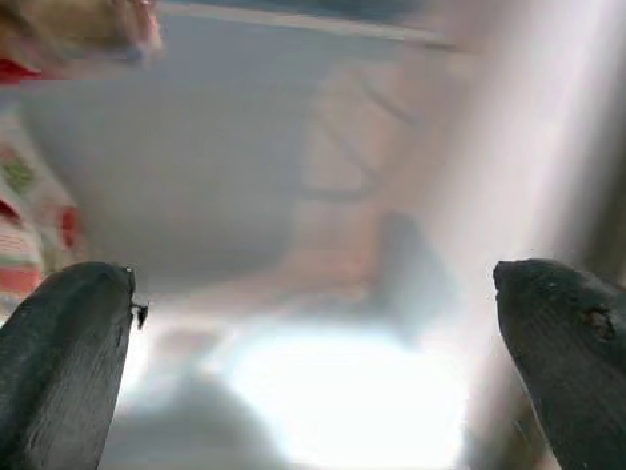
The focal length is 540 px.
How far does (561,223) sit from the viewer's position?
20.2 centimetres

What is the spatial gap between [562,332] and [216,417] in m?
0.228

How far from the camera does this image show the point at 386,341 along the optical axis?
34.8cm

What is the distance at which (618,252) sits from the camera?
184 millimetres

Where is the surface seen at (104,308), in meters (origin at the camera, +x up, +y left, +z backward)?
(-0.011, 0.032, -0.081)

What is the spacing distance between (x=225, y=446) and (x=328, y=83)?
9.40 inches

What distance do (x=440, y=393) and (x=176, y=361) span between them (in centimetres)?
14.8

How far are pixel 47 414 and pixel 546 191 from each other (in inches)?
7.59

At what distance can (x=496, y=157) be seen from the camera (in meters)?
0.243

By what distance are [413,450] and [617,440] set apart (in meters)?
0.214

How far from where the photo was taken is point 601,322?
76 millimetres

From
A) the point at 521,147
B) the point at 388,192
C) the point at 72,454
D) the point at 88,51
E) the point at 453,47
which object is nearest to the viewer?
the point at 72,454

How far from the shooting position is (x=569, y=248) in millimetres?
200

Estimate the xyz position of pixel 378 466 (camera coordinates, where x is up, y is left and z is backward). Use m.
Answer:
(-0.110, -0.031, -0.261)

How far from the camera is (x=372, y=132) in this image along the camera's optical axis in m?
0.382

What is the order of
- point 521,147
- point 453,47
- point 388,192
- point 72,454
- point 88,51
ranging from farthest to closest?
point 388,192
point 453,47
point 521,147
point 88,51
point 72,454

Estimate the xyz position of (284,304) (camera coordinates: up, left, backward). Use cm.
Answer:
(-4.9, 2.1, -38.1)

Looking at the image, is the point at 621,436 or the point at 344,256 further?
the point at 344,256

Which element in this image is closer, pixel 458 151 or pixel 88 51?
pixel 88 51

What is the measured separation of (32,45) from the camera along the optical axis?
14.3 cm

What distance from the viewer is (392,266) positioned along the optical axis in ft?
1.176

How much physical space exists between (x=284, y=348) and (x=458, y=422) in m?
0.114

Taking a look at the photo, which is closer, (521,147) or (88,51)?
(88,51)
